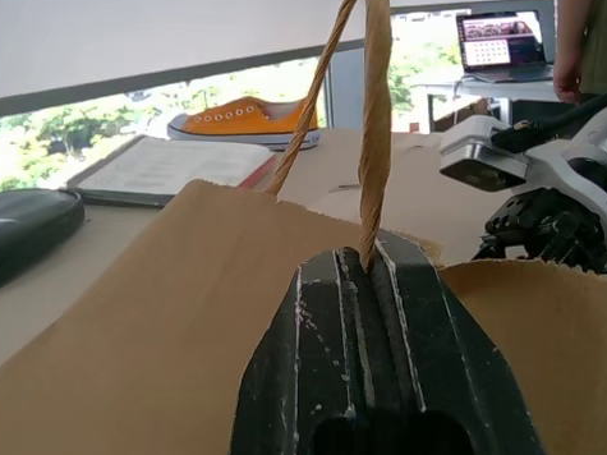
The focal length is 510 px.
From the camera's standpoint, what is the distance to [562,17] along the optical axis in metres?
1.006

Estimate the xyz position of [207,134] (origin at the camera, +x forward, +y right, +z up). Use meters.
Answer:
(0.794, -0.149, 0.145)

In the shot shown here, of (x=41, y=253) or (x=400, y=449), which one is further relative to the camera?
(x=41, y=253)

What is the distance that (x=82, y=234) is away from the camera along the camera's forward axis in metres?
0.530

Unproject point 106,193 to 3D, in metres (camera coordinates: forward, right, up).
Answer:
(0.606, -0.235, 0.041)

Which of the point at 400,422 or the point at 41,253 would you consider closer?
the point at 400,422

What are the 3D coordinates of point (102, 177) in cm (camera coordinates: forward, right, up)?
(63.4, -25.0, 6.3)

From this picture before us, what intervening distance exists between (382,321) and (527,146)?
27.5cm

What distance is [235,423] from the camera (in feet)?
0.202

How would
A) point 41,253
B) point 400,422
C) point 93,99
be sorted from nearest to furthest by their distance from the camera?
point 400,422 → point 41,253 → point 93,99

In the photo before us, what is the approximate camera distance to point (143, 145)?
2.330ft

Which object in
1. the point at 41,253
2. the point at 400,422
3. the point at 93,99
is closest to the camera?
the point at 400,422

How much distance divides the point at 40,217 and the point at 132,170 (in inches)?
6.41

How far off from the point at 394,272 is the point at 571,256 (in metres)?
0.265

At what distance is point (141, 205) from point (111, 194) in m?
0.040

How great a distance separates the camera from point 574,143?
330 millimetres

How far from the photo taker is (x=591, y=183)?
0.992 feet

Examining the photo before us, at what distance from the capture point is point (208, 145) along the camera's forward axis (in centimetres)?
69.4

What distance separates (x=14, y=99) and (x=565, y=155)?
2.544ft

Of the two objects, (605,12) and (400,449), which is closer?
(400,449)

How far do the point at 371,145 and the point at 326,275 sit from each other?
2.2 centimetres

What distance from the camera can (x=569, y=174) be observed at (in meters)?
0.303

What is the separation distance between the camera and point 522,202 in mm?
322
